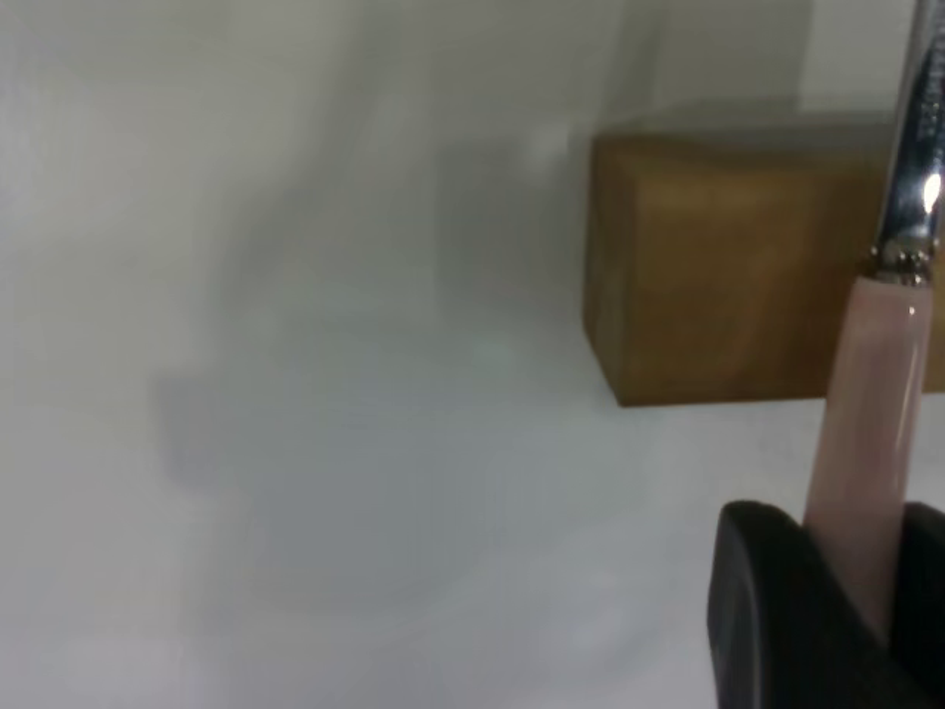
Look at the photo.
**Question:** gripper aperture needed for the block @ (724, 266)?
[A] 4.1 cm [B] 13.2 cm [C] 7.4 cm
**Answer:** A

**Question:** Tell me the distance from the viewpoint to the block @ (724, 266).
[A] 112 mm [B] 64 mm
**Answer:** A

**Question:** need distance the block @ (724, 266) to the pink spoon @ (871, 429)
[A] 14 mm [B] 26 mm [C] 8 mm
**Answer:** B

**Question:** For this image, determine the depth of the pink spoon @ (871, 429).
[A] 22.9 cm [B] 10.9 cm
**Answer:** B

